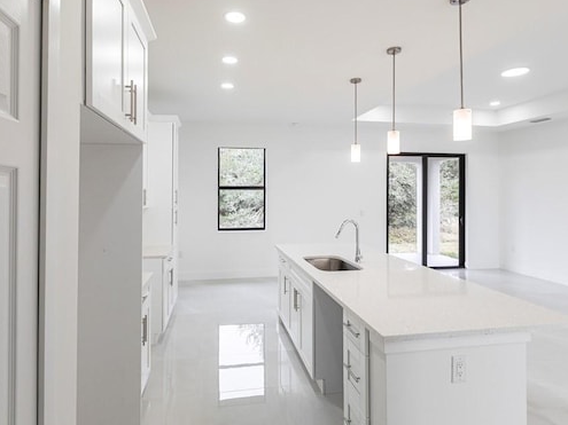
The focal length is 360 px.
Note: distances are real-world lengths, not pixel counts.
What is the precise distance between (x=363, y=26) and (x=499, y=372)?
2.22 m

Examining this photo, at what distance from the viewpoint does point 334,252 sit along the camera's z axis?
3.54m

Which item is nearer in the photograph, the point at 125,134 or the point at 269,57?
the point at 125,134

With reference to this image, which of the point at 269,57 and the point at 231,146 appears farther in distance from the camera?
the point at 231,146

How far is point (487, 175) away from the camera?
6887mm

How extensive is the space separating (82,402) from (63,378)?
3.54 feet

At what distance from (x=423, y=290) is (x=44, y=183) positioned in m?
2.01

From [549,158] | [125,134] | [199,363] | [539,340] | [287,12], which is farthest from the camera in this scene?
[549,158]

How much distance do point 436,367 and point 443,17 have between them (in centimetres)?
214

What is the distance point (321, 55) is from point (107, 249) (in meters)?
2.33

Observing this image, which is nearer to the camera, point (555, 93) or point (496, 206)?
point (555, 93)

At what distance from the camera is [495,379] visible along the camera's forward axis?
1660 millimetres

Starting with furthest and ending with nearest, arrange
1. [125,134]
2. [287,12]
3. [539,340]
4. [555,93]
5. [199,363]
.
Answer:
[555,93] > [539,340] > [199,363] > [287,12] > [125,134]

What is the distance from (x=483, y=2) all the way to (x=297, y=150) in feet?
13.6

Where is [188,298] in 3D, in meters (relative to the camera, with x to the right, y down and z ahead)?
(-1.31, 1.17, 4.92)

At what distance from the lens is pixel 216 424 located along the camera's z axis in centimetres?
224

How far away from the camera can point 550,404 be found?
2.50 metres

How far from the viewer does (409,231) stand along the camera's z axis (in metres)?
6.80

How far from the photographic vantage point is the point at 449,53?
3.00 metres

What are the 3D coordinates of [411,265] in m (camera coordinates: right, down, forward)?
(1.02, 0.42, 2.97)

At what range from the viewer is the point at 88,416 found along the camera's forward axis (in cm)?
177

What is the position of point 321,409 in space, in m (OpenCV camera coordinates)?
(0.24, 1.28, 2.41)

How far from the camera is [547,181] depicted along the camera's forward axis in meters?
6.00
